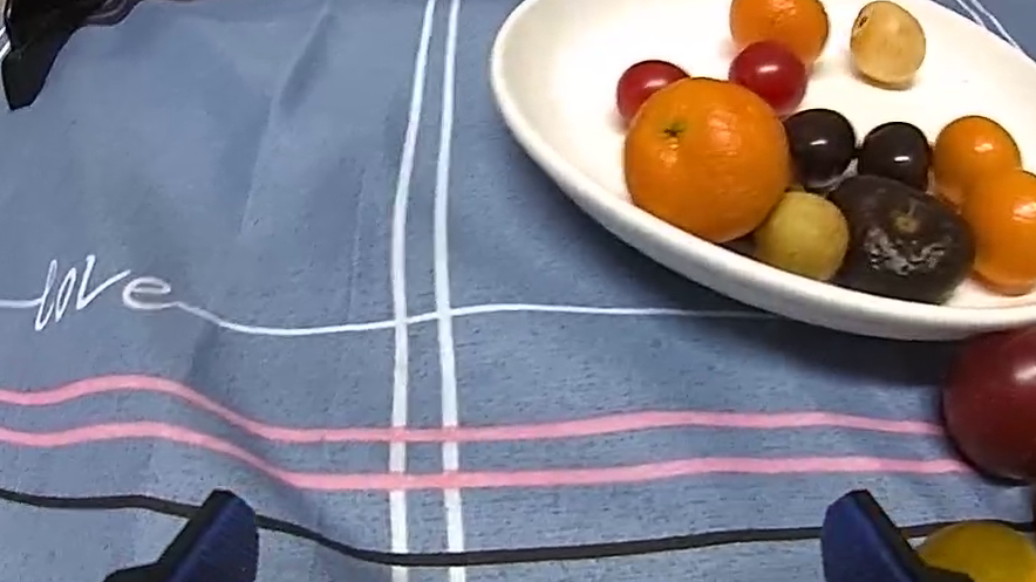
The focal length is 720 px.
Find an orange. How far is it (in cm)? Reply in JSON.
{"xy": [702, 159], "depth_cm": 17.3}
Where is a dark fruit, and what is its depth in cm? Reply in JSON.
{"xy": [1015, 387], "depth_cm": 14.9}
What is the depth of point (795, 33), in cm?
27.2
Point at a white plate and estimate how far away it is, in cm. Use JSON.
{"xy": [566, 43], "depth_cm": 28.2}
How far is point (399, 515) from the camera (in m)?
0.162
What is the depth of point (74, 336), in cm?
18.7
